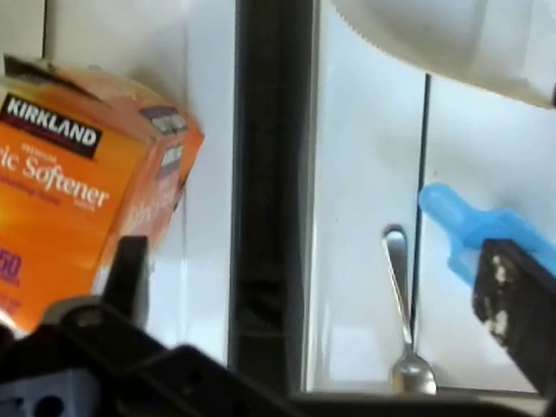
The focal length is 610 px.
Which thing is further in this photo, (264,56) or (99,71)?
(264,56)

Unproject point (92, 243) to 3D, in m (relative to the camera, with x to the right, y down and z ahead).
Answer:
(-0.098, 0.019, 0.314)

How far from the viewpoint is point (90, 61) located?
1.556 feet

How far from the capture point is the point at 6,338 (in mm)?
103

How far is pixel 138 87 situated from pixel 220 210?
123 mm

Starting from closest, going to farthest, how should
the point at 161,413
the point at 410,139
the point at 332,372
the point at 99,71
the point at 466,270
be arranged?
1. the point at 161,413
2. the point at 99,71
3. the point at 466,270
4. the point at 410,139
5. the point at 332,372

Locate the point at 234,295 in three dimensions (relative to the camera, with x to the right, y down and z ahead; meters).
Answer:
(-0.039, 0.075, 0.531)

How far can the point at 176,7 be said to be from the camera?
0.47m

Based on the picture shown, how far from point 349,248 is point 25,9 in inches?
12.84

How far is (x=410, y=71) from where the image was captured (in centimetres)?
48.5

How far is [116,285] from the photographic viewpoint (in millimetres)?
127

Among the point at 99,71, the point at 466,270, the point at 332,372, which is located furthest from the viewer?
the point at 332,372

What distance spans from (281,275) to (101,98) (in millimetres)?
253

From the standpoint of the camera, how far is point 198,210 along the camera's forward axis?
19.85 inches

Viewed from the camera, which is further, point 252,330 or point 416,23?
point 252,330

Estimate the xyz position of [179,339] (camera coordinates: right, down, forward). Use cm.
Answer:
(-8.7, 11.5, 53.1)

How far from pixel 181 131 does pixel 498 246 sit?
28.3 centimetres

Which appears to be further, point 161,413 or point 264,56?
point 264,56

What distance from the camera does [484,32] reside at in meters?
0.47

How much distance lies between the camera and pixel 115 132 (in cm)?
30.8

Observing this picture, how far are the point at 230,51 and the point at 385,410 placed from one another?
412 millimetres

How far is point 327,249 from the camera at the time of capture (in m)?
0.52

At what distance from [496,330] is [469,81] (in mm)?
344
